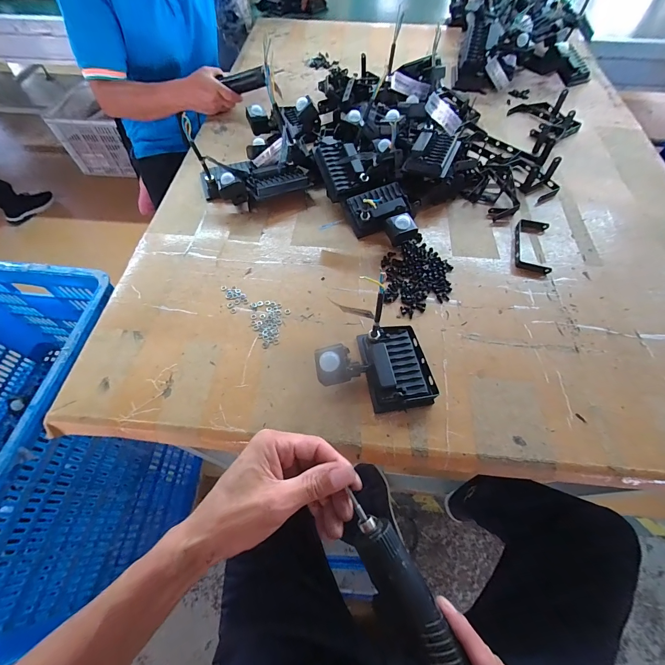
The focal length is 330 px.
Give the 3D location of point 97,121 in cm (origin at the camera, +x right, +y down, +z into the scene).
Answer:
(-123.1, -110.5, 170.9)

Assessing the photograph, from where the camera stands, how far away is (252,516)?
0.765ft

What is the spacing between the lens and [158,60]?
78.8 centimetres

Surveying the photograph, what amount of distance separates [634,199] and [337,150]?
1.747 ft

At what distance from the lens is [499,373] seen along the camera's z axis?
424 millimetres

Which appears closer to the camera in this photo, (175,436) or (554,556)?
(175,436)

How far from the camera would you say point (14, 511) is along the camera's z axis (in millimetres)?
462

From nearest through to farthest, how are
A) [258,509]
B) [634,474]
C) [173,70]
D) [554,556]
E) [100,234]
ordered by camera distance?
1. [258,509]
2. [634,474]
3. [554,556]
4. [173,70]
5. [100,234]

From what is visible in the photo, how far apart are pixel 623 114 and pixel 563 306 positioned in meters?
0.581

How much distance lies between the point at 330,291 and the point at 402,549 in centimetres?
33.3

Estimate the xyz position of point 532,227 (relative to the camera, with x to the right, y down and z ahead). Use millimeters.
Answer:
(341, -180, 557)

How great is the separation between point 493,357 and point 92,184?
7.486 ft

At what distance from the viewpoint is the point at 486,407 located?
1.318 feet

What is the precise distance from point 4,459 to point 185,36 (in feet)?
3.175

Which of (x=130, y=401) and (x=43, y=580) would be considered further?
(x=43, y=580)

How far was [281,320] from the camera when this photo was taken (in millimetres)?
464

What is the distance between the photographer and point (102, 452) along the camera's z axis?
62.4 centimetres

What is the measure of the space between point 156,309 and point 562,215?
0.683 meters

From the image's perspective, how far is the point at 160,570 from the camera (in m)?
0.231

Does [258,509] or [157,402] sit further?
[157,402]

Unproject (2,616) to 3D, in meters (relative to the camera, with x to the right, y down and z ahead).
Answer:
(-0.470, 0.404, 0.465)

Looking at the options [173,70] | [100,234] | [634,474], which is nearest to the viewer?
[634,474]

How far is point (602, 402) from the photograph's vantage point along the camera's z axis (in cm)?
40.6
